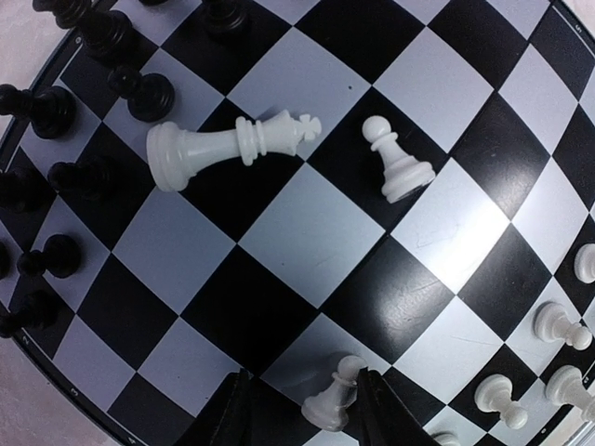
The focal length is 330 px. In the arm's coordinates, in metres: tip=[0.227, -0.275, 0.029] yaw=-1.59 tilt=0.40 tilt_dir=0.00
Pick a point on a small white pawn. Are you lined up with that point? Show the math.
Small white pawn: at (331, 405)
Going straight down, the gripper lands at: (302, 376)
Gap right in the image: about 0.009 m
Gap up in the image: about -0.007 m
Image right, in the arm's axes = (cos(yaw), sin(yaw)) = (cos(-1.59), sin(-1.59)) = (-0.019, -1.000)
Image up, in the arm's axes = (-sin(yaw), cos(yaw)) = (1.000, -0.019)
Move = gap right * image right + gap up * image up = 0.009 * (-0.019, -1.000) + (-0.007) * (1.000, -0.019) = (-0.007, -0.009) m
Goal = tip + move = (0.227, -0.275) + (-0.007, -0.009) = (0.220, -0.284) m
Length of the move = sqrt((-0.007)^2 + (-0.009)^2) = 0.011 m
Lined up (within 0.02 m)? 0.011 < 0.02, so yes
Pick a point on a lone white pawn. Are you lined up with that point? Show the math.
Lone white pawn: at (398, 173)
Going straight down, the gripper lands at: (302, 376)
Gap right in the image: about 0.026 m
Gap up in the image: about 0.064 m
Image right, in the arm's axes = (cos(yaw), sin(yaw)) = (cos(-1.59), sin(-1.59)) = (-0.019, -1.000)
Image up, in the arm's axes = (-sin(yaw), cos(yaw)) = (1.000, -0.019)
Move = gap right * image right + gap up * image up = 0.026 * (-0.019, -1.000) + 0.064 * (1.000, -0.019) = (0.064, -0.027) m
Goal = tip + move = (0.227, -0.275) + (0.064, -0.027) = (0.291, -0.302) m
Length of the move = sqrt(0.064^2 + (-0.027)^2) = 0.069 m
Lined up (within 0.02 m)? 0.069 >= 0.02, so no
